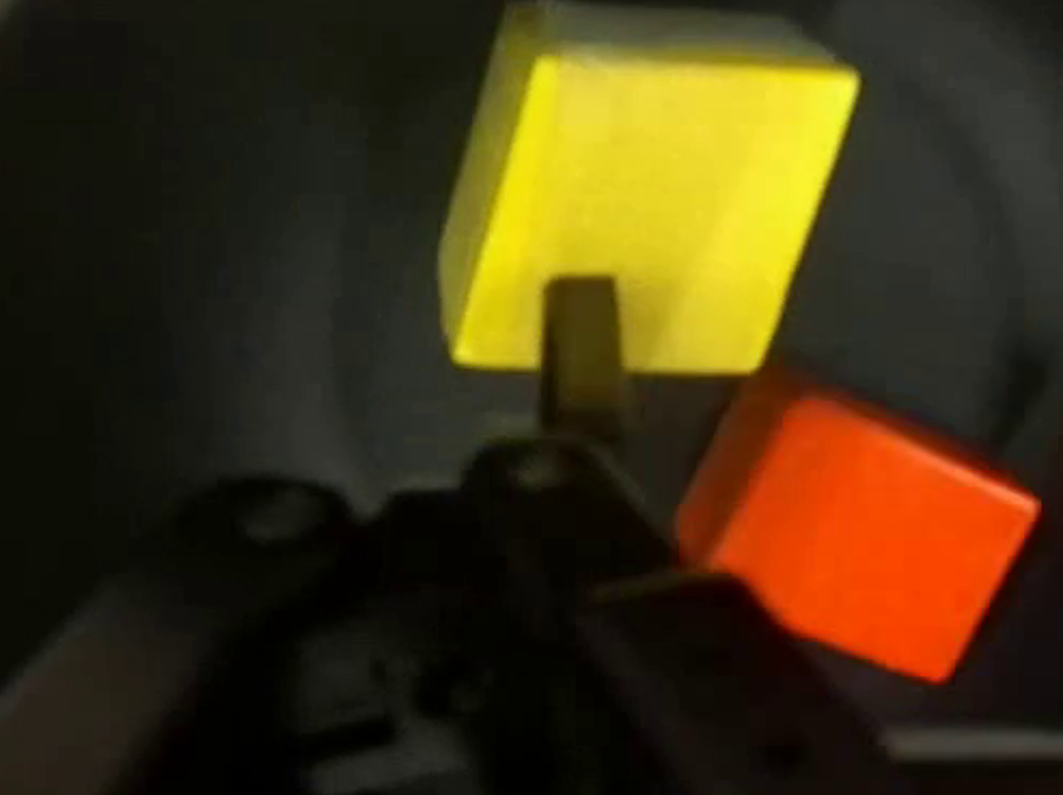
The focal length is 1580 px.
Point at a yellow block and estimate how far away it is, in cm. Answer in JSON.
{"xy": [663, 117], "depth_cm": 15.7}
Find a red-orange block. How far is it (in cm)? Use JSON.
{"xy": [844, 511], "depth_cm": 19.8}
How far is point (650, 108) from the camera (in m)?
0.156
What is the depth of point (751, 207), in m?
0.161
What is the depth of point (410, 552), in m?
0.119
